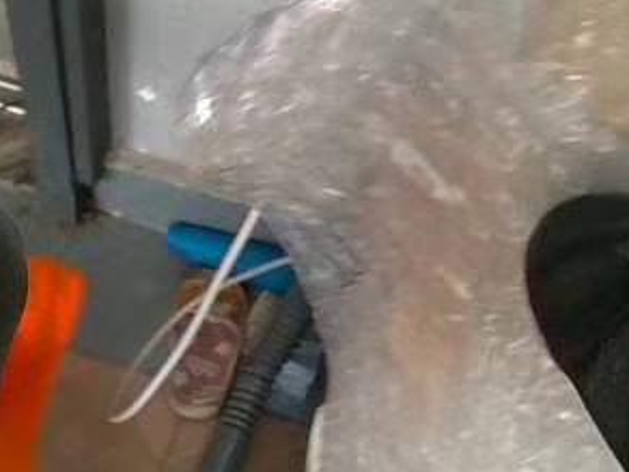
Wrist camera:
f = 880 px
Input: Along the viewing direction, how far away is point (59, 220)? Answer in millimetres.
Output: It's 956 millimetres away.
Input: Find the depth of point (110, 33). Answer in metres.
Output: Roughly 0.817 metres.
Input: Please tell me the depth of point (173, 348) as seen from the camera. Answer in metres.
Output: Depth: 0.903 metres.
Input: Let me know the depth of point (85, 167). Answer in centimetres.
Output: The camera is 89.8 centimetres from point (85, 167).
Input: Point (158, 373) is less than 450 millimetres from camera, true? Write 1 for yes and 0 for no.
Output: 0
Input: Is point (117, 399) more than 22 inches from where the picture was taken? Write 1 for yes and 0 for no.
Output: 1
